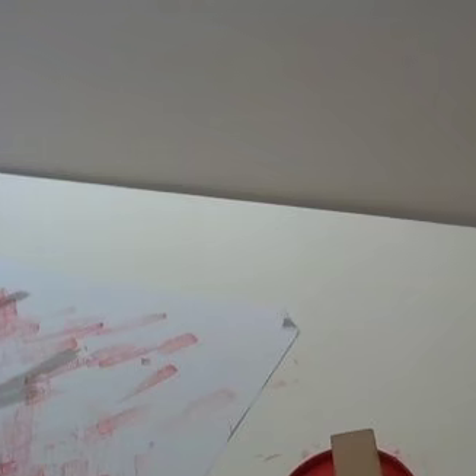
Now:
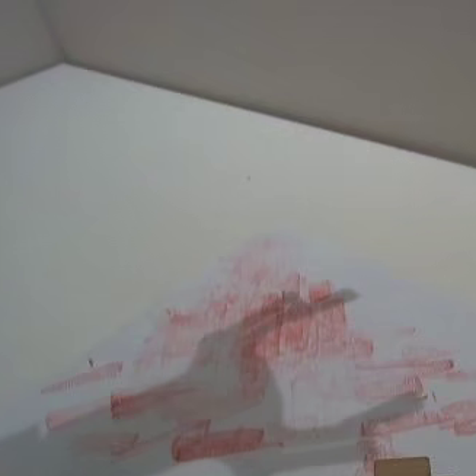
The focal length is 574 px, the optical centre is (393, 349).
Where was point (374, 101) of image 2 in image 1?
[45, 147]
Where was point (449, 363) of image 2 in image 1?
[99, 324]
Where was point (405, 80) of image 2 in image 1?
[65, 127]
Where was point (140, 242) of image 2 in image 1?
out of view
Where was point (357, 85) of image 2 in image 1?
[26, 135]
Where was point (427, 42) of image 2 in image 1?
[72, 96]
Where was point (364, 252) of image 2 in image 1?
[35, 263]
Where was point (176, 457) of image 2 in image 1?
out of view
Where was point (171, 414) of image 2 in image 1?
out of view
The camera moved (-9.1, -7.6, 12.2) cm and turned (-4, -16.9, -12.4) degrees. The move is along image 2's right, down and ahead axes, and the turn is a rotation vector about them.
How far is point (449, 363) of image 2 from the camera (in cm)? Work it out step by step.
Match in image 1: (99, 324)
Lens distortion: small
With the camera's turn undone = (99, 324) rotated by (4, 16.9, 12.4) degrees = (302, 248)
Parallax in x = 302 − 449 = -147 px
Pixels from centre = 302 − 393 = -91 px
Depth = (focal length × move right − pixels from centre × move ahead) / parallax = (574 × (-9.1) − (-91) × 12.2) / (-147) = (-5223.4 − (-1110.2)) / (-147) = -4113.2 / (-147) = 28.0 cm
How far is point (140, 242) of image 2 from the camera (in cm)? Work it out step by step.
Match in image 1: out of view, so can't triangulate
Depth ≈ 36.1 cm
